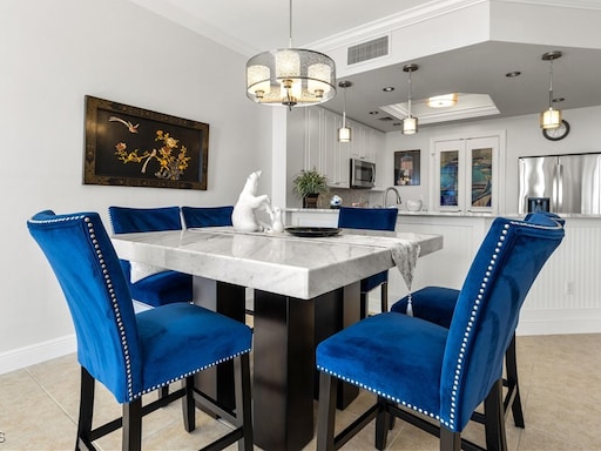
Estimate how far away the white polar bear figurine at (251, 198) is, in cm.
201.8
